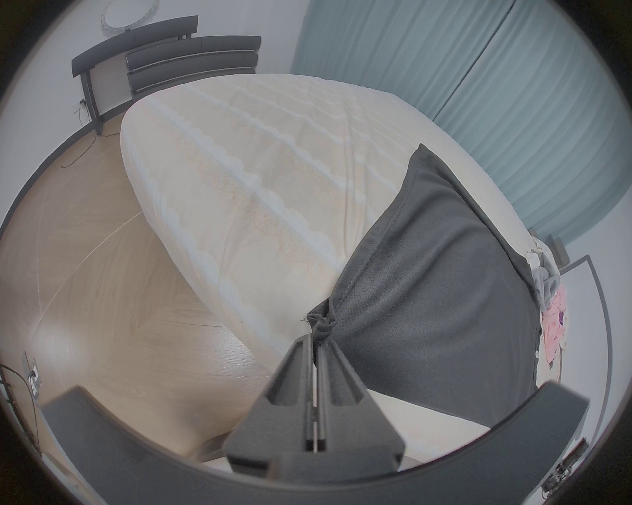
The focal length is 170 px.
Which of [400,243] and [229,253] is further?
[400,243]

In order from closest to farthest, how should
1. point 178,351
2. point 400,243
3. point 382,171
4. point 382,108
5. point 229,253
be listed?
1. point 229,253
2. point 400,243
3. point 382,171
4. point 178,351
5. point 382,108

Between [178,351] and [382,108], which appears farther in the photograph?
[382,108]

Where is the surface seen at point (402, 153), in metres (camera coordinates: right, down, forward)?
(0.165, -0.189, 0.274)

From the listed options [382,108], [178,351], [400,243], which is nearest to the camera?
[400,243]

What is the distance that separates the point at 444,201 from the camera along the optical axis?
0.727 ft

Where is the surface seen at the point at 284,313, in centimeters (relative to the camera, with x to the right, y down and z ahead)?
(-2.1, 4.1, 10.9)

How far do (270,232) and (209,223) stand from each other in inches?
1.96

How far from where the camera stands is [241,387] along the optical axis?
375 mm

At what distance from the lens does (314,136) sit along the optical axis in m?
0.204

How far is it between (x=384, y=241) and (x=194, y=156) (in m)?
0.207

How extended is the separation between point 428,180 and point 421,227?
12.0 centimetres

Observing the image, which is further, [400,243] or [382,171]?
[382,171]

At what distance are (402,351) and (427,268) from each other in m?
0.085

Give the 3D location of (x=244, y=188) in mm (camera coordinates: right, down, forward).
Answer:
(-62, -56, 137)

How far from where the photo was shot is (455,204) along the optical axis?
229 millimetres

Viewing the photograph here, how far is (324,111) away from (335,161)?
0.168 metres

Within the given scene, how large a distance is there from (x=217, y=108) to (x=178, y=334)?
1.806 feet

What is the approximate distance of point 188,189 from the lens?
0.412ft

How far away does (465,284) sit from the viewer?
0.534 feet

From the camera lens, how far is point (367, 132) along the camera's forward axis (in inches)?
10.56

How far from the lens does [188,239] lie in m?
0.117

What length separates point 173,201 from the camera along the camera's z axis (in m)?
0.122
